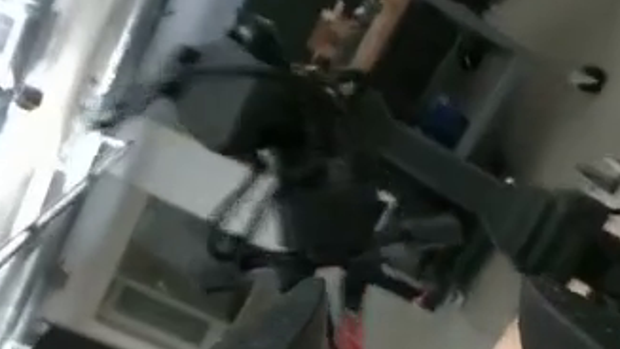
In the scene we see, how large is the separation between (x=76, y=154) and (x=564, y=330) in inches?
191.13

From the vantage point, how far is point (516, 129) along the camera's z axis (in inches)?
120.04

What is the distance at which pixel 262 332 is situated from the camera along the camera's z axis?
81 mm

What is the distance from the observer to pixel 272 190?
401 mm

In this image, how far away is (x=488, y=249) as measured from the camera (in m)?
2.731

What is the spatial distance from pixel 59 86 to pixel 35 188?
28.23 inches

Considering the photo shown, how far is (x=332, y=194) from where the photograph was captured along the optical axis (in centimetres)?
38.3

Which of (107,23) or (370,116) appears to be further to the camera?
(107,23)

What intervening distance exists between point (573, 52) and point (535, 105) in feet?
1.001

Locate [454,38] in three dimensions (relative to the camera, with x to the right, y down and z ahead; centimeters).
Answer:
(77.9, -72.5, 326.5)

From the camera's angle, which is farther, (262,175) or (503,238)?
(503,238)

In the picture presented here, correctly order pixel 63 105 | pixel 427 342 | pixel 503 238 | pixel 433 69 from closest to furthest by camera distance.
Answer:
pixel 503 238 → pixel 427 342 → pixel 433 69 → pixel 63 105

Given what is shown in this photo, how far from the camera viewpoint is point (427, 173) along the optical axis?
0.612m

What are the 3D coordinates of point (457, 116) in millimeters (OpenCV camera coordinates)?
(718, -277, 2925)

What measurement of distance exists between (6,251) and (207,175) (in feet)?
4.858

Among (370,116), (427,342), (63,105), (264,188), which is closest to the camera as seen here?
(264,188)

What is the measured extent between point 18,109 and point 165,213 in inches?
49.41

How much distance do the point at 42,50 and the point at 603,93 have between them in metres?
3.346

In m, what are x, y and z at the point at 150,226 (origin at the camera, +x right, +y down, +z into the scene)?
(-1.206, 0.404, 4.793)

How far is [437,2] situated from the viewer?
2.399m

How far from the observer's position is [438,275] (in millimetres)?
2798

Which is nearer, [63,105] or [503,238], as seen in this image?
[503,238]

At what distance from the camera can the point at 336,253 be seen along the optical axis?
0.398 m
